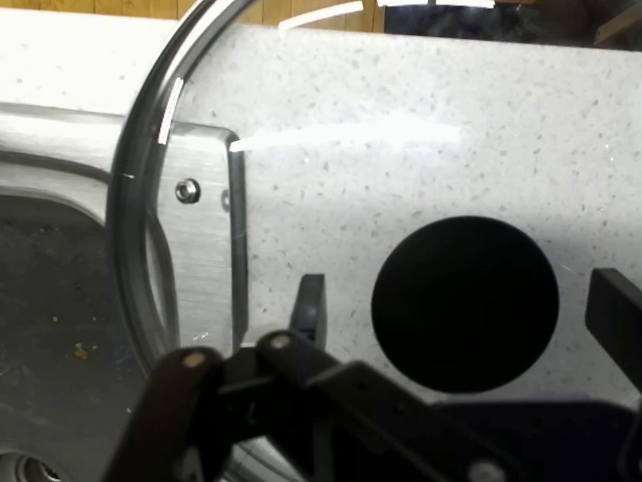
The spot at pixel (8, 399) further away than the spot at pixel (516, 233)?
yes
What depth does the camera see the spot at pixel (410, 53) at (cm)? A rough figure will do. Write numbers in words.
twenty centimetres
What's the camera depth reading for the round black knob near (465, 304) (cm)? A rough figure will do. Write numbers in words.
fifteen centimetres
What depth does the camera see the spot at pixel (201, 237) at (cm)? A rough figure will do. Write numbers in words.
twenty-two centimetres
Could you estimate how far the spot at pixel (410, 280) is from the camera (cm)? A rough figure will do. Write numbers in words.
fifteen centimetres
Estimate depth: the spot at pixel (180, 333). Give it in cm. A rough figure will do. Write numbers in words.
twenty-four centimetres
